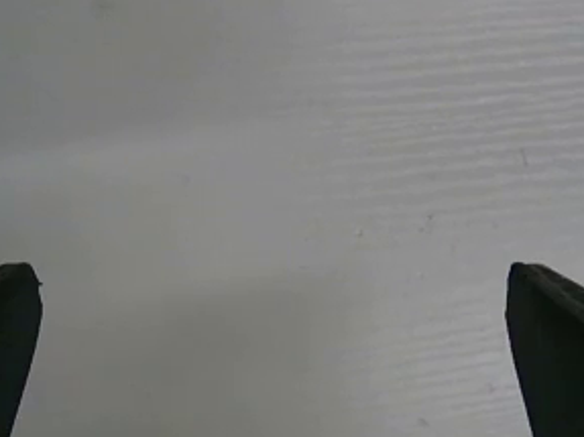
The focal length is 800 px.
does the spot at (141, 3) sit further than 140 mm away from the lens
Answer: Yes.
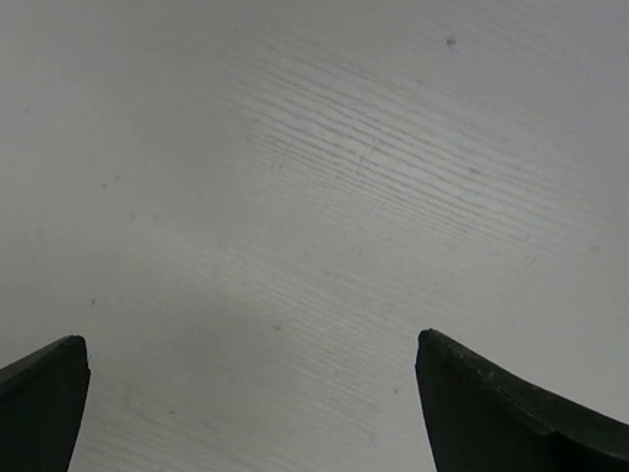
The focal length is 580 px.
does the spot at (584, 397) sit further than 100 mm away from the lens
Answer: Yes.
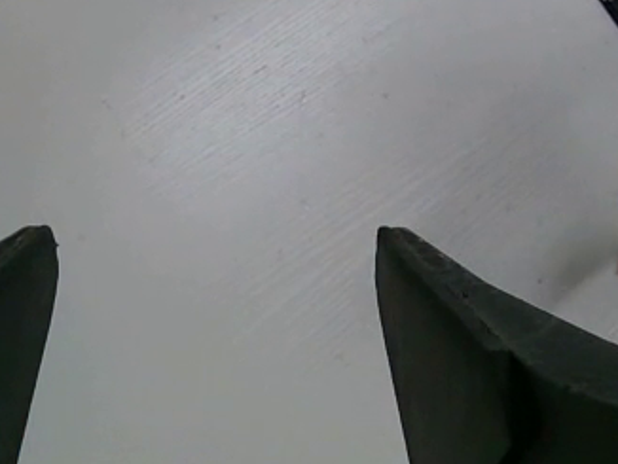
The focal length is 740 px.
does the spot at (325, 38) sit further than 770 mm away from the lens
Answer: No.
